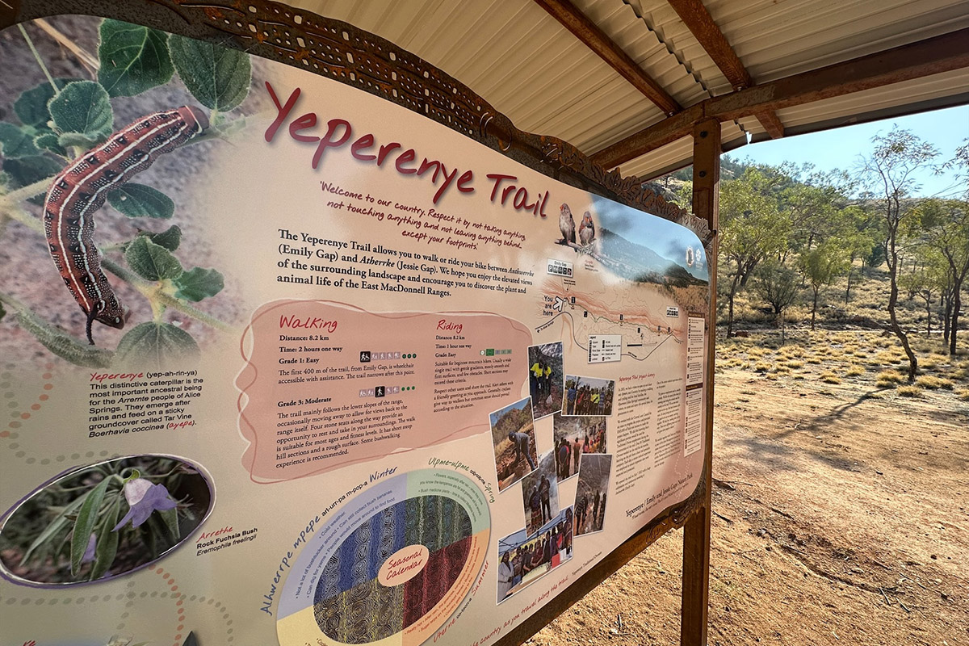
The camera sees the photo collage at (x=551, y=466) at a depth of 94 cm.
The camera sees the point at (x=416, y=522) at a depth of 74 cm.
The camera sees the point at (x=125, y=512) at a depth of 53 cm.
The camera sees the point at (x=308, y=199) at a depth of 62 cm.
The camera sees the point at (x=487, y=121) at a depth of 83 cm.
